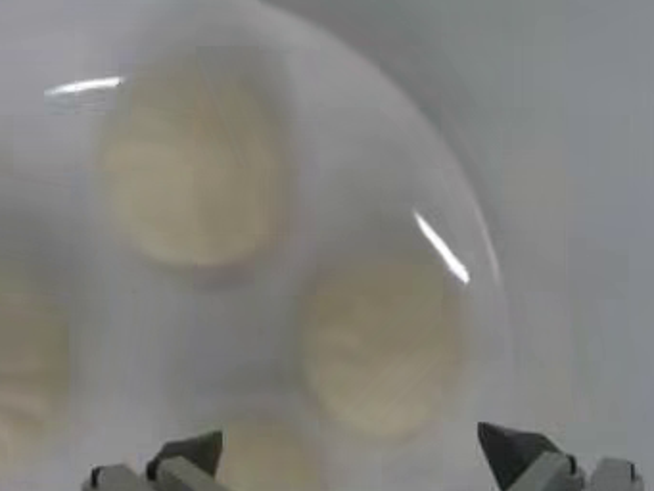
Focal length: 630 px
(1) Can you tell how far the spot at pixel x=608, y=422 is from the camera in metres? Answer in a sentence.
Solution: Its depth is about 0.371 m.
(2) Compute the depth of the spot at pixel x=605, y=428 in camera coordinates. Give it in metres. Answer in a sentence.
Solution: The spot at pixel x=605, y=428 sits about 0.369 m away.
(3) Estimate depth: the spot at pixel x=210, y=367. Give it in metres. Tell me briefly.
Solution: About 0.275 m.
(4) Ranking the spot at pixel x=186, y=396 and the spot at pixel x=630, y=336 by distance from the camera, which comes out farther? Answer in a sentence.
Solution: The spot at pixel x=630, y=336 is more distant.
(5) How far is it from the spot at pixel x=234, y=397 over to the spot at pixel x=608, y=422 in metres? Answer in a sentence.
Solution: My estimate is 0.233 m.
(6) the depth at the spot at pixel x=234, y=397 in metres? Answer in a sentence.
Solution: It's 0.278 m away.
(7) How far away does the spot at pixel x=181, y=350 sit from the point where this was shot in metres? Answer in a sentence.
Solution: Its depth is about 0.271 m.
